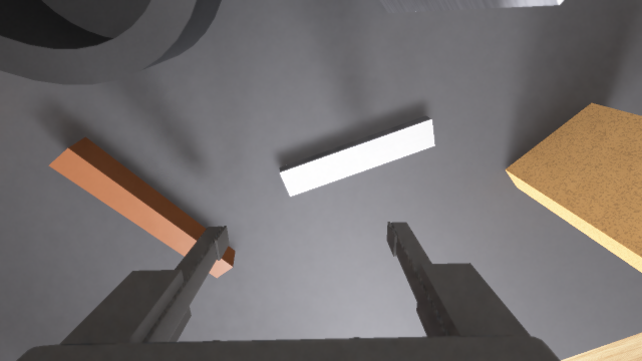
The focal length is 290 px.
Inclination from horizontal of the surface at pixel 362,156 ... 0°
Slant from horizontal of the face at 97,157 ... 90°
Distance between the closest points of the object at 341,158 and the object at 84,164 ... 6.1 cm
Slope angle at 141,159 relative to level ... 0°
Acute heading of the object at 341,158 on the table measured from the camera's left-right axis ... 17°
